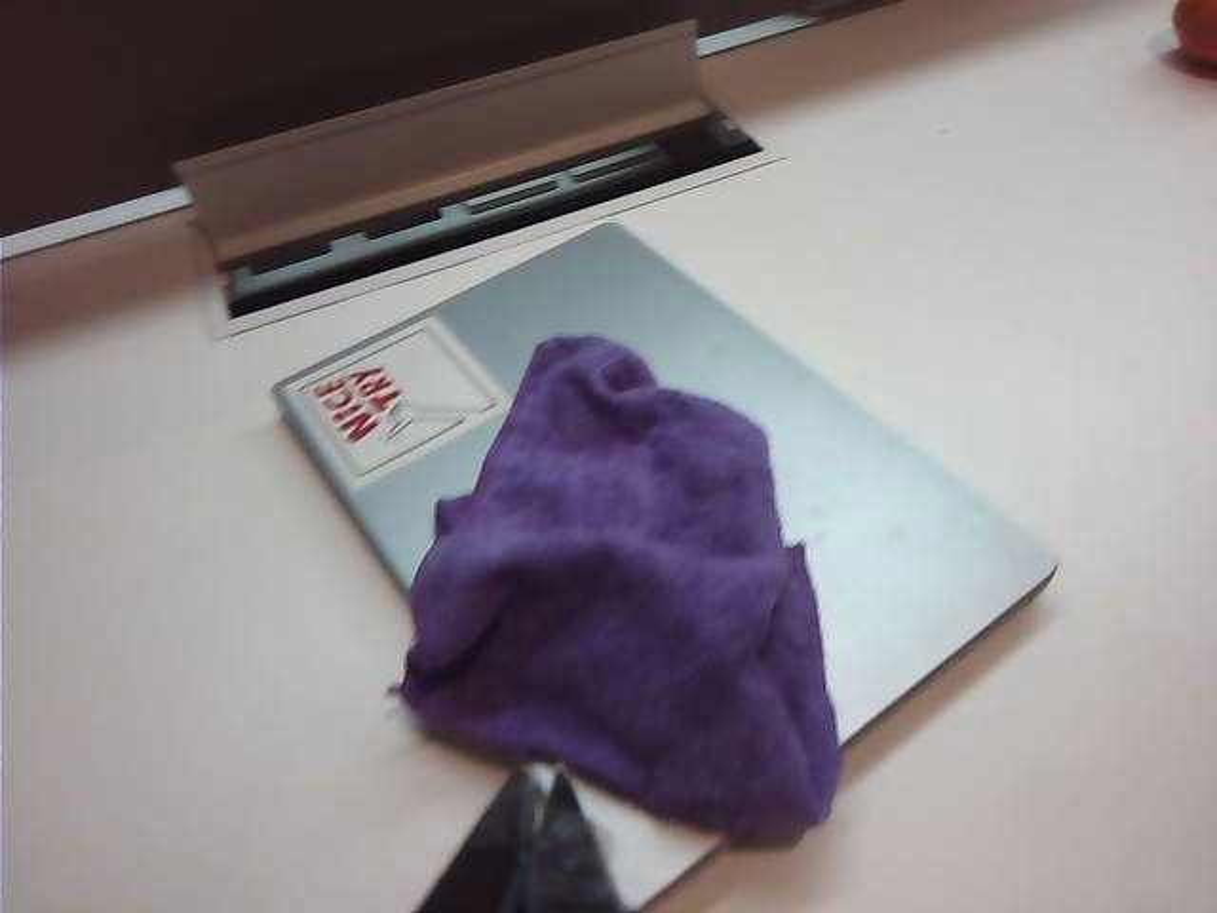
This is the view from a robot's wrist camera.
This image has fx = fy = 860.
(1) I need the width of the white sticker.
a) 52 millimetres b) 85 millimetres
Solution: b
(2) What's the camera's distance to the white sticker?
a) 770 millimetres b) 455 millimetres
Solution: b
